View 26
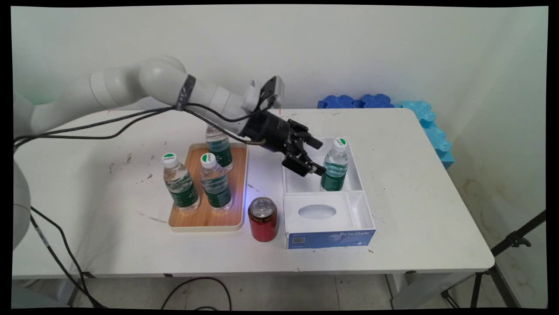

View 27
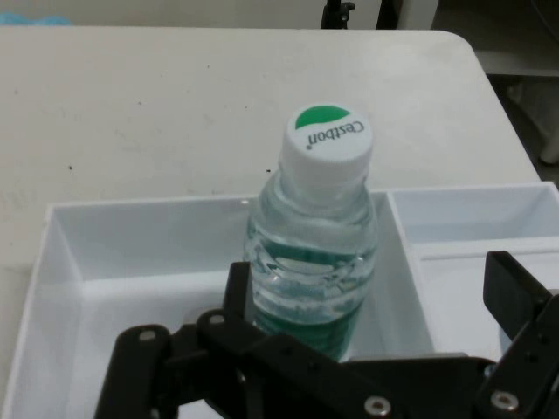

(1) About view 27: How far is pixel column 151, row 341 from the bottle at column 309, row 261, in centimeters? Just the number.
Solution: 9.6
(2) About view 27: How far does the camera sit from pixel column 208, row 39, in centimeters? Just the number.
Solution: 51.9
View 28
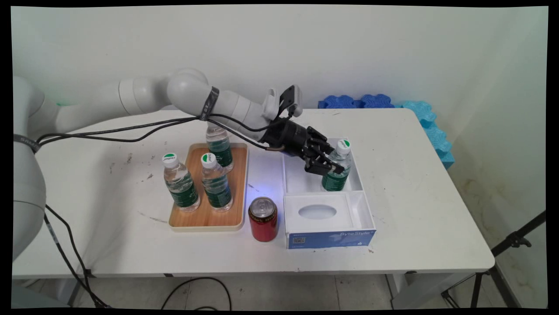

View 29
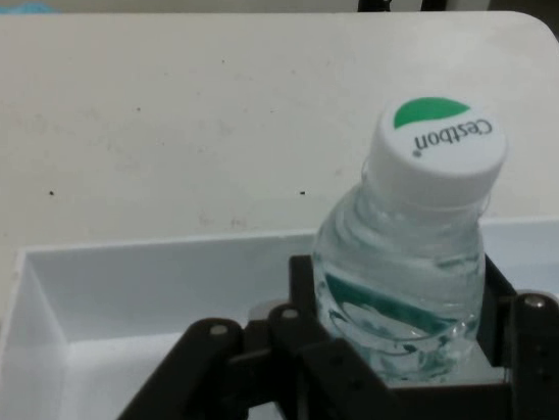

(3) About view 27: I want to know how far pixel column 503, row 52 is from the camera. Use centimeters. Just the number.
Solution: 115.9
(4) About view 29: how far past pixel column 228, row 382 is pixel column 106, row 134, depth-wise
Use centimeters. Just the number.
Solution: 25.2
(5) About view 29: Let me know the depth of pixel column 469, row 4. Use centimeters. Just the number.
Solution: 102.2
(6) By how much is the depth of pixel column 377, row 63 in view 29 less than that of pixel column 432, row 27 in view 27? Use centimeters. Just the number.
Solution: 73.5
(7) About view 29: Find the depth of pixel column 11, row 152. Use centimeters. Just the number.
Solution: 37.1
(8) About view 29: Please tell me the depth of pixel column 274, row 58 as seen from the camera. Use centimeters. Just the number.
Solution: 44.8
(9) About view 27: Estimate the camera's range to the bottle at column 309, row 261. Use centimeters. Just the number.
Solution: 20.9
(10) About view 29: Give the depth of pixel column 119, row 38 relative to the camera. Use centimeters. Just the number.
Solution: 45.8
